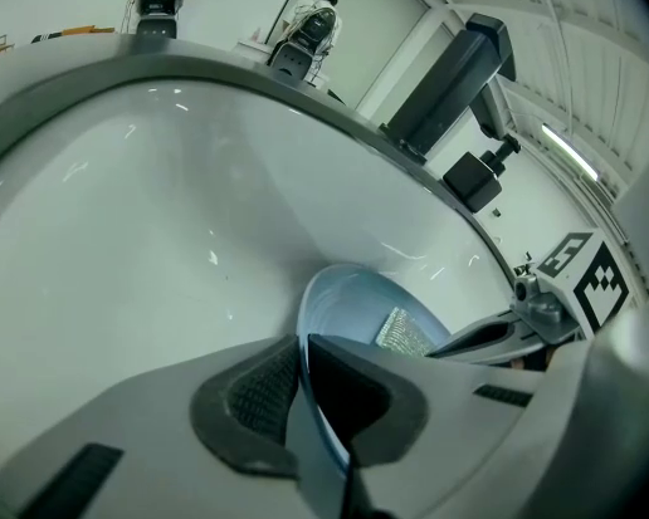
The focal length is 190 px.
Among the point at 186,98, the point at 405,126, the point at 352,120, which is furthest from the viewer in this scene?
the point at 405,126

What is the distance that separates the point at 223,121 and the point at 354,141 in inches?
3.72

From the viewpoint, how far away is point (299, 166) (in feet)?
0.413

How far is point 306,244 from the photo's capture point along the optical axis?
0.557 ft

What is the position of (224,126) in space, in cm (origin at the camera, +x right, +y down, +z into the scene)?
(-5.7, -7.8, 8.5)

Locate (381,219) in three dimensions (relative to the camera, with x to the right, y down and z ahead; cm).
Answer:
(6.0, -4.1, 19.3)

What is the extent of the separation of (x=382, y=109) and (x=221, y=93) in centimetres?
329.3

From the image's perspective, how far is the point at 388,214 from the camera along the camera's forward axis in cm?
19.2

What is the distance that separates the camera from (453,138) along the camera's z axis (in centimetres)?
280.1

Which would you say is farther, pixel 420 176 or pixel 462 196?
pixel 462 196

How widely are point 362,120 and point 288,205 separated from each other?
0.112 metres

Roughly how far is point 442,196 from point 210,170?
0.240 m

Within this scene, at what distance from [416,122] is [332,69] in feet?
9.263

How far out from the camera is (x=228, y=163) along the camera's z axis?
10.0 cm

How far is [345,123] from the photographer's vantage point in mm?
118

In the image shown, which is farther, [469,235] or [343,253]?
[469,235]

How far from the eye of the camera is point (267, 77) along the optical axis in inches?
3.23

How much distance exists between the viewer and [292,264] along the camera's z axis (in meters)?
0.171

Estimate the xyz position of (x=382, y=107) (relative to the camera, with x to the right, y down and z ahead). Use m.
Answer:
(0.949, -2.250, 2.330)

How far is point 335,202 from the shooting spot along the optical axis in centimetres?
15.9

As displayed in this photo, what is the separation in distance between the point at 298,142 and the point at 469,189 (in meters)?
0.286

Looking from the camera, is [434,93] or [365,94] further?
[365,94]

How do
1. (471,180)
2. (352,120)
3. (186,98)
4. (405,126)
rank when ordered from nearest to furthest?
(186,98) → (352,120) → (405,126) → (471,180)
